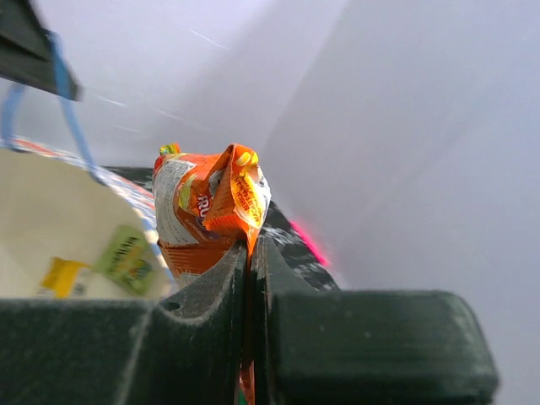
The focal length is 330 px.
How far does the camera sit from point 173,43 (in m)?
0.66

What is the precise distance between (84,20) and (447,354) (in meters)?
0.69

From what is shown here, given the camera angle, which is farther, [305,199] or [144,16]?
[305,199]

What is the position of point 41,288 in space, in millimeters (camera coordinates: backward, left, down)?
(-474, 331, 120)

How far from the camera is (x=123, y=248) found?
0.54m

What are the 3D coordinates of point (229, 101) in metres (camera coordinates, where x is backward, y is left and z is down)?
(-0.835, 0.105, -0.262)

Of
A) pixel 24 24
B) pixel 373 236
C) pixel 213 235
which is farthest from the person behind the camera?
pixel 373 236

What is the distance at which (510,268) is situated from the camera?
613 millimetres

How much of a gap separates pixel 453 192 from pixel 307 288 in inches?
27.59

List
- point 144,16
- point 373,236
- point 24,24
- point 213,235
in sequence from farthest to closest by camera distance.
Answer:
point 373,236
point 144,16
point 24,24
point 213,235

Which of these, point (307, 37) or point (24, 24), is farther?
point (307, 37)

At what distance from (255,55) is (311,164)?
31.4 centimetres

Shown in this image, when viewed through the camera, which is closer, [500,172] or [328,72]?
[500,172]

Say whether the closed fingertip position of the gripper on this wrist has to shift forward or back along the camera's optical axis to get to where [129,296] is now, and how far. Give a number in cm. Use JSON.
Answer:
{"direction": "forward", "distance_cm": 39.1}

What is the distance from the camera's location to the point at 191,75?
0.73m

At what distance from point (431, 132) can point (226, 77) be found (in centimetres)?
47.7

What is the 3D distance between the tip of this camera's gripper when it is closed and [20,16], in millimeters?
268

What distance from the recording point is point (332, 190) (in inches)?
34.44

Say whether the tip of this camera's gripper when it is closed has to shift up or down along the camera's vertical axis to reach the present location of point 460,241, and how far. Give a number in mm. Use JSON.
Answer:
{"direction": "down", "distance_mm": 57}

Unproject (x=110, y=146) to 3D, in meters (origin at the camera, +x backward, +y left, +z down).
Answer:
(-0.743, 0.360, -0.134)

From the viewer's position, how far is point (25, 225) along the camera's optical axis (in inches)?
21.08

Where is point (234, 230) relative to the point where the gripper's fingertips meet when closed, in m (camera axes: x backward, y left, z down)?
(0.021, 0.006, -0.007)

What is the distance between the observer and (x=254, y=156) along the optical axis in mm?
131

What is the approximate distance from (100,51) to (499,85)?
0.74m

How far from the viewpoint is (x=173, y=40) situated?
2.138 ft

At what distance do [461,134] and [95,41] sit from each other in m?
0.72

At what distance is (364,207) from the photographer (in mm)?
812
